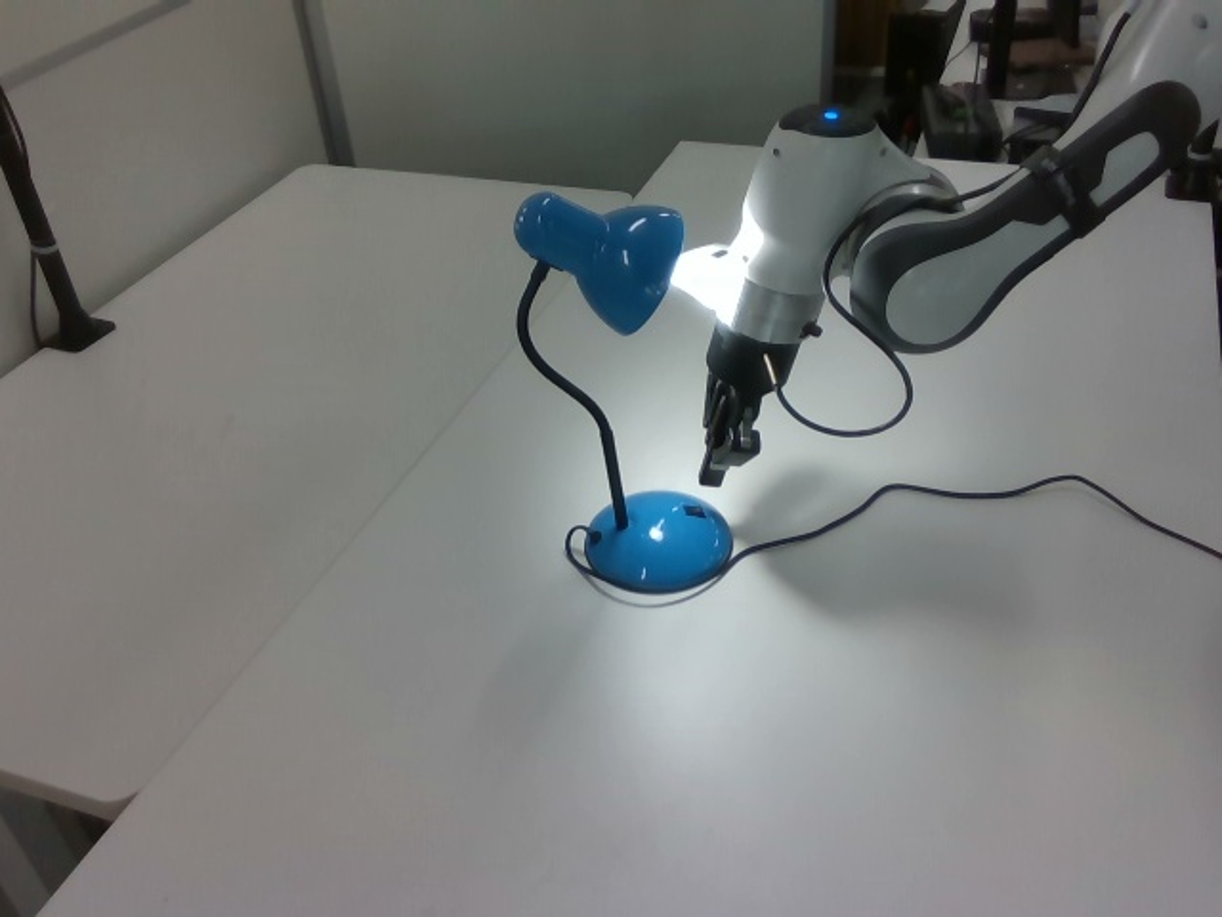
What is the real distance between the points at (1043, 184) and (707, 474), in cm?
40.2
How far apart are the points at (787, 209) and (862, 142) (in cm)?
7.1
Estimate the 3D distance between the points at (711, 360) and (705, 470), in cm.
12.5
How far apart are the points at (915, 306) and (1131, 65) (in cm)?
21.0
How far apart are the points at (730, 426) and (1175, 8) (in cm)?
45.0
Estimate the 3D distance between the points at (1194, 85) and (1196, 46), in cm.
2.4
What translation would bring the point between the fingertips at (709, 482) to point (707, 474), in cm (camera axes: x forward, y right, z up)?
-1.7, -0.3, 0.7
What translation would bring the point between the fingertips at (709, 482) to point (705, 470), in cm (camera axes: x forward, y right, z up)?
-1.8, -0.5, 1.1
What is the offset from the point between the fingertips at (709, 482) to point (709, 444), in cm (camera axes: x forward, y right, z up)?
-3.2, -0.3, 3.5
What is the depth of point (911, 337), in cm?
83.5
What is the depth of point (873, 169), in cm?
87.3
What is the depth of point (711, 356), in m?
0.989
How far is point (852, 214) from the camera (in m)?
0.890
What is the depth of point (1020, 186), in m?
0.794
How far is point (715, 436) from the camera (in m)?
1.033
